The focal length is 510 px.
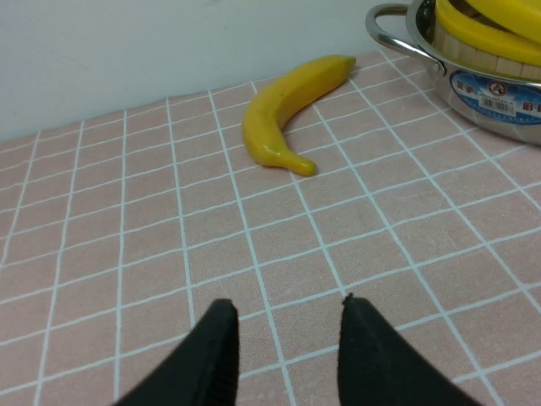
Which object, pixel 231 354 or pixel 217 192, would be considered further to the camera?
pixel 217 192

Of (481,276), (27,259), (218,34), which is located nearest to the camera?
(481,276)

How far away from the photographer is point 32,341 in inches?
12.54

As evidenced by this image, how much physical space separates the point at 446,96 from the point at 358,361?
33.9 cm

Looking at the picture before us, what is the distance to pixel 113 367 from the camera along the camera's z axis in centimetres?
29.3

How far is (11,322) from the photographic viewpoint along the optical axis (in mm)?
335

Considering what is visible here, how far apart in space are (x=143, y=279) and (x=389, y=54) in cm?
35.5

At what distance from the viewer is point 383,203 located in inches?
14.13

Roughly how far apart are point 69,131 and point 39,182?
8.9 cm

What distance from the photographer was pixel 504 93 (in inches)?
13.32

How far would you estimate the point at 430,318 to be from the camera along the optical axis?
0.914ft

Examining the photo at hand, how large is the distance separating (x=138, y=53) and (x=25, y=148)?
0.495 feet

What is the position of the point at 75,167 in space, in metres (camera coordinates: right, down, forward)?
(-0.180, -0.033, 0.476)

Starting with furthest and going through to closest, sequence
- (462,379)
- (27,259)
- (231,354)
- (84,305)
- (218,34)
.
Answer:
(218,34)
(27,259)
(84,305)
(462,379)
(231,354)

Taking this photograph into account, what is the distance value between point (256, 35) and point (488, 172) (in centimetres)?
27.4

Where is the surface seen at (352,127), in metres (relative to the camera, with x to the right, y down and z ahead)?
(0.071, -0.066, 0.443)

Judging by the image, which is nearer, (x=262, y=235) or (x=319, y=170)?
(x=262, y=235)

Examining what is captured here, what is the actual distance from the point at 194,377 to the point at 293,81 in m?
0.413

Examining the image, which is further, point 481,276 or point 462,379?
point 481,276

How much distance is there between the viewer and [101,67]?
514mm

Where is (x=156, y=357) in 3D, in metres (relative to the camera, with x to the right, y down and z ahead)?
(-0.065, 0.089, 0.292)

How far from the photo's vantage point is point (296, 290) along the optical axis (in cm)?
31.2

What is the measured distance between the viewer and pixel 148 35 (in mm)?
501
